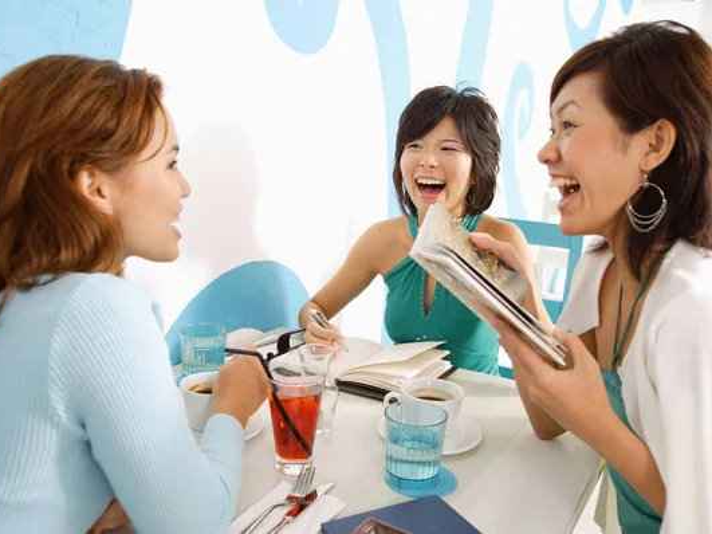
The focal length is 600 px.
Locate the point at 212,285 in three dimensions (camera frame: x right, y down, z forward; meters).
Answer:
(-0.33, 0.04, 1.39)

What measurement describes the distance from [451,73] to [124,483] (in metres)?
2.09

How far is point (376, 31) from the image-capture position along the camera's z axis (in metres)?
1.84

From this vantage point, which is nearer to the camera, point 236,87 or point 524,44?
point 236,87

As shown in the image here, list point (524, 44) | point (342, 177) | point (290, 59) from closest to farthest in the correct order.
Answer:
point (290, 59), point (342, 177), point (524, 44)

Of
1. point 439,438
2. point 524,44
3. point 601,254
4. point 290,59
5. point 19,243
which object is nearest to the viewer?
point 19,243

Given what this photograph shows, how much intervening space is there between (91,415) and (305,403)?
34 centimetres

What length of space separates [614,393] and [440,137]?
77cm

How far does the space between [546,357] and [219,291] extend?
2.71ft

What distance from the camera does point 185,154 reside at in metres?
1.26

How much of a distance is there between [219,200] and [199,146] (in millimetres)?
137

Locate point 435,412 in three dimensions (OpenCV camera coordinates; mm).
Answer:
(118, 217, 887)

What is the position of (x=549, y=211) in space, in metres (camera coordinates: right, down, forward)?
(1.02, -0.30, 3.14)

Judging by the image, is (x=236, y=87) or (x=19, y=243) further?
(x=236, y=87)

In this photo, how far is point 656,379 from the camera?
81 centimetres

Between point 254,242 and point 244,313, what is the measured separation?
18cm

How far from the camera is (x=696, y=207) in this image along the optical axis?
0.92 m

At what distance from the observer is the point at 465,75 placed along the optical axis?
2.47m

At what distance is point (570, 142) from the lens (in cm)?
97

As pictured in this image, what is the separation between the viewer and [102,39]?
3.48 ft

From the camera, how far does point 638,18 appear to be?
505cm

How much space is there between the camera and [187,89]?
1.24m

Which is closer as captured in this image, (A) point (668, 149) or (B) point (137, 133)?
(B) point (137, 133)
